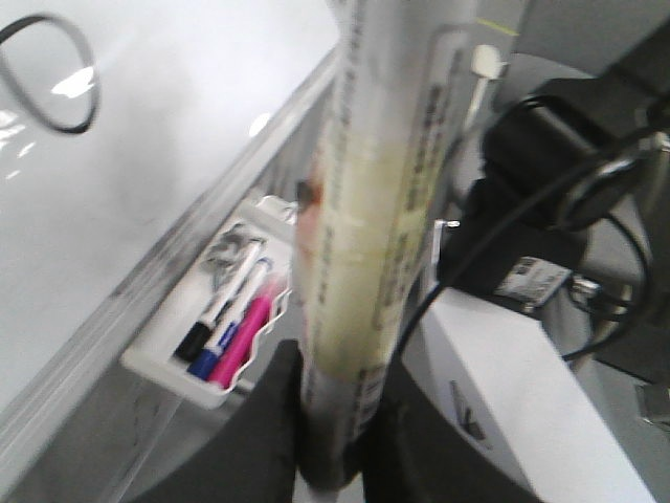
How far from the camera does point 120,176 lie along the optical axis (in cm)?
23.6

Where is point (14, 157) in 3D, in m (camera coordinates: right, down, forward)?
(-0.119, -0.027, 0.193)

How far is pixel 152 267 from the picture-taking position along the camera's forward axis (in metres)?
0.241

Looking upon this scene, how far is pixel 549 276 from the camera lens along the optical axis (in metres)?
0.425

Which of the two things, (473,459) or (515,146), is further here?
(515,146)

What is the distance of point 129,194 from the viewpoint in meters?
0.239

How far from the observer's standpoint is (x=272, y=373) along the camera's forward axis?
0.094 meters

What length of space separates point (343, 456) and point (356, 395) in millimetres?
14

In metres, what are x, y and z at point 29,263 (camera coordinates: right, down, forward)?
(-0.112, 0.012, 0.192)

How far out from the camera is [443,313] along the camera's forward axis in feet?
1.421

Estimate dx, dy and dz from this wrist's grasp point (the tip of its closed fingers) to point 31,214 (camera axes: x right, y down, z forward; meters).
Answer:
(-0.114, -0.039, 0.079)

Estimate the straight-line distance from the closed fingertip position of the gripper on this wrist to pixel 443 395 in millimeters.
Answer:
362

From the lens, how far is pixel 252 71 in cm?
35.0

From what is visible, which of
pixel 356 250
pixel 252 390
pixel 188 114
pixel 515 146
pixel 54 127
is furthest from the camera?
pixel 515 146

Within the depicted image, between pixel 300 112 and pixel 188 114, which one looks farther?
pixel 300 112

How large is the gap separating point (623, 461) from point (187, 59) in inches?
17.05

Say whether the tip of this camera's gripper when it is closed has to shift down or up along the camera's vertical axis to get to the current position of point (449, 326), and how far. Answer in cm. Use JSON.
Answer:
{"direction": "down", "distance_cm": 4.7}

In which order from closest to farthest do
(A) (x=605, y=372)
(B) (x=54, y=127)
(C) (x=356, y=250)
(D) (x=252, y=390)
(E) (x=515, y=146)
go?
(C) (x=356, y=250)
(D) (x=252, y=390)
(B) (x=54, y=127)
(E) (x=515, y=146)
(A) (x=605, y=372)

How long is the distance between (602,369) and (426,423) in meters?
1.640

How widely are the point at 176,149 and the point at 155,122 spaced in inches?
0.70

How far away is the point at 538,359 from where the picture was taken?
440 mm

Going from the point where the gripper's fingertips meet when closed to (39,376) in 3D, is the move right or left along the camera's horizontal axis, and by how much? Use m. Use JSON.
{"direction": "left", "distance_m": 0.106}

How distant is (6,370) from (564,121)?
0.357 meters

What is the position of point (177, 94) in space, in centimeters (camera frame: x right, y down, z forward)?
(-8.5, -7.3, 27.9)

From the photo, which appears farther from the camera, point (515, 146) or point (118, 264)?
point (515, 146)

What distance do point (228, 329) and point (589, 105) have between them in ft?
1.036

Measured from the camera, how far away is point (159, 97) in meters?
0.267
